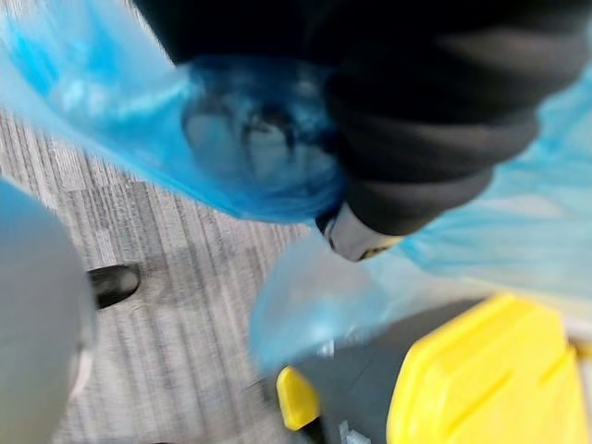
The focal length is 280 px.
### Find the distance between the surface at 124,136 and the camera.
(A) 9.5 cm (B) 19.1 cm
A

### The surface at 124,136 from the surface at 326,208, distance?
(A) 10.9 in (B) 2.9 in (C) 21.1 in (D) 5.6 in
B

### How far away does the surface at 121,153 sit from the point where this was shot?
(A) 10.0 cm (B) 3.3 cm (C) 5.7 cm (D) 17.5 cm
A

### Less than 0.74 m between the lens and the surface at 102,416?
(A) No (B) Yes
B

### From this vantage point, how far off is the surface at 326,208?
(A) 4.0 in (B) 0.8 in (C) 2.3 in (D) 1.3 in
A

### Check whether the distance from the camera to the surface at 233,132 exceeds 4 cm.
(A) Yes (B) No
A

